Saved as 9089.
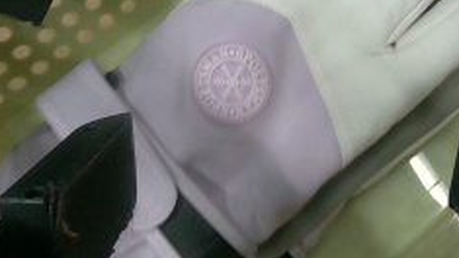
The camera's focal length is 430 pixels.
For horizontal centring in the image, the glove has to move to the left.
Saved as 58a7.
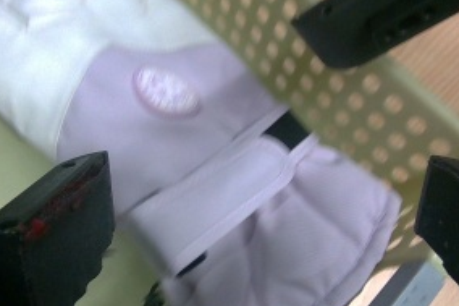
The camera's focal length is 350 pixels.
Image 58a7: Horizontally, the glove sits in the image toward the left.
